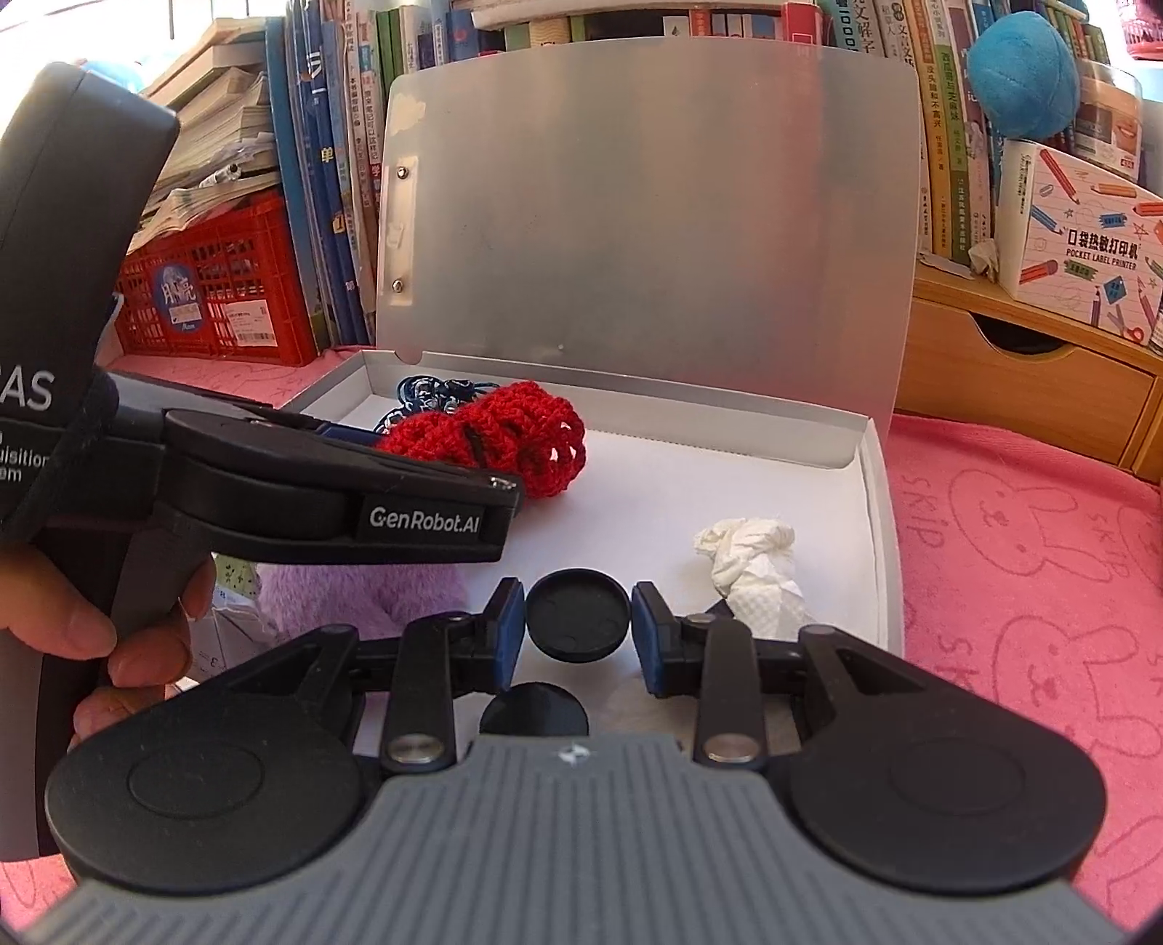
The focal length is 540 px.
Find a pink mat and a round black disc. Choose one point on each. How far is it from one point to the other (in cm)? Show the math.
Pink mat: at (1033, 567), depth ≈ 19.0 cm
Round black disc: at (578, 615), depth ≈ 14.7 cm
Difference in the image plane ≈ 22.3 cm
Depth difference = 19.0 − 14.7 = 4.3 cm
Distance = √(difference in the image plane² + depth difference²) = √(22.3² + 4.3²) = 22.7 cm
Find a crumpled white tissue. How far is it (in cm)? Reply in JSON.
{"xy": [756, 560], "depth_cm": 16.6}
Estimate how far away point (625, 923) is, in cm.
3.3
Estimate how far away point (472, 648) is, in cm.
9.6
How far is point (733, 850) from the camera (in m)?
0.040
